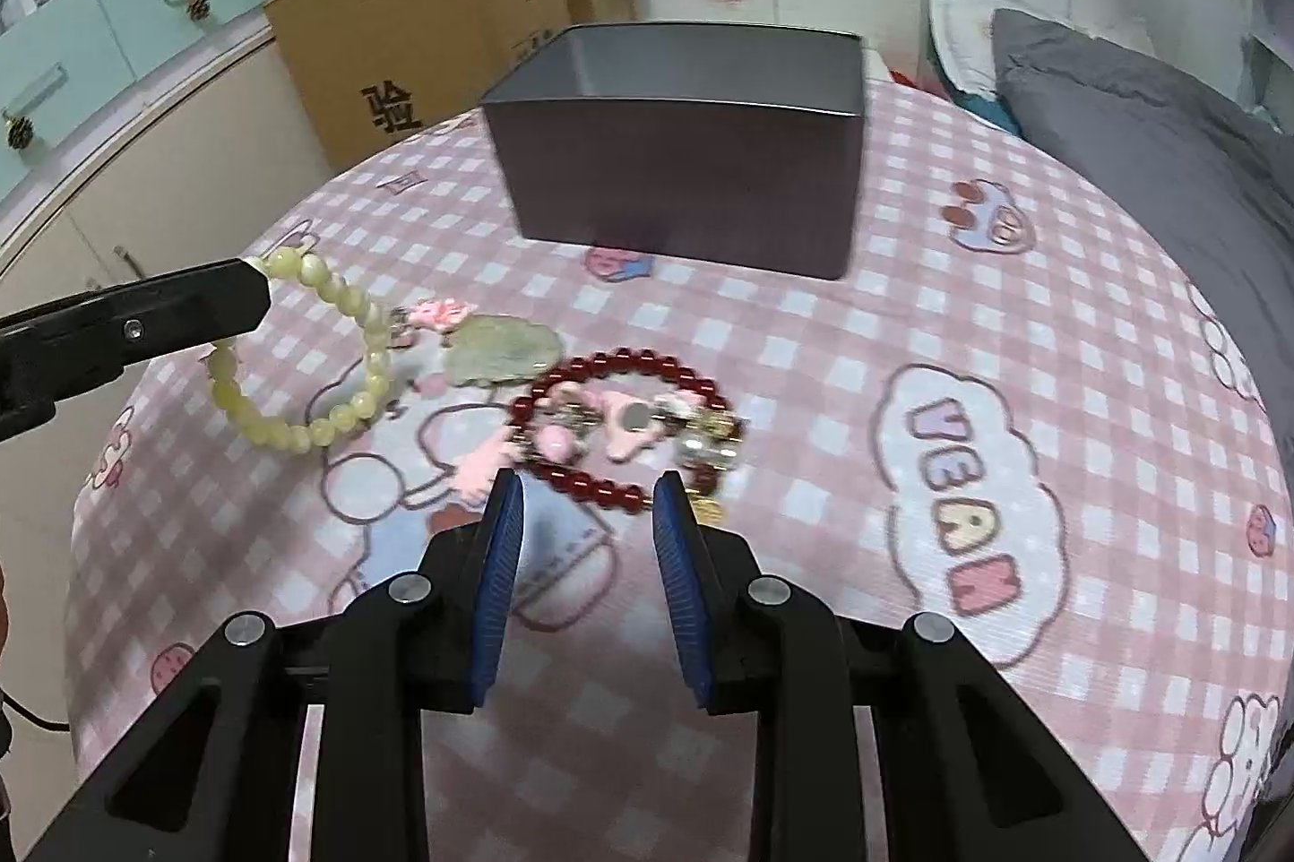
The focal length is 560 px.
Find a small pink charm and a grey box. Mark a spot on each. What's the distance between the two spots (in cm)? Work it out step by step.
Small pink charm: at (474, 475), depth ≈ 16.2 cm
Grey box: at (712, 143), depth ≈ 16.8 cm
Offset in the image plane ≈ 12.9 cm
Depth offset = 16.8 - 16.2 = 0.6 cm
Straight-line distance = √(offset in the image plane² + depth offset²) = √(12.9² + 0.6²) = 12.9 cm
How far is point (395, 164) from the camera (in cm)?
31.7
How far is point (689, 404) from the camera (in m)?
0.161
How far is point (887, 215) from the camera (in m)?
0.207
